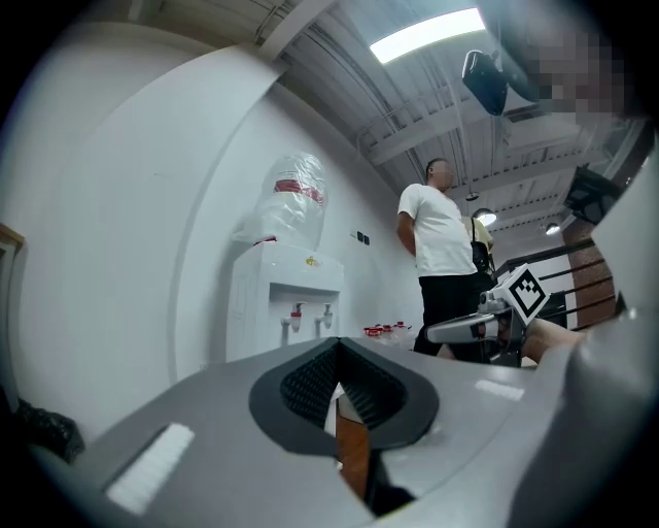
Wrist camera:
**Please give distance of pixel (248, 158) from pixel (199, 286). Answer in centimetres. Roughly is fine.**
77 cm

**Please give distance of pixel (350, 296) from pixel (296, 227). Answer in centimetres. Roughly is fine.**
89 cm

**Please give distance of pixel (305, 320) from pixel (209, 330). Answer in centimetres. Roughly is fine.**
47 cm

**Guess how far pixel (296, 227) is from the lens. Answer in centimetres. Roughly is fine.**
48 cm

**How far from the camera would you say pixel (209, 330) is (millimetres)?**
526 mm

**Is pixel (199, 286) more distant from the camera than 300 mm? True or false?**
True

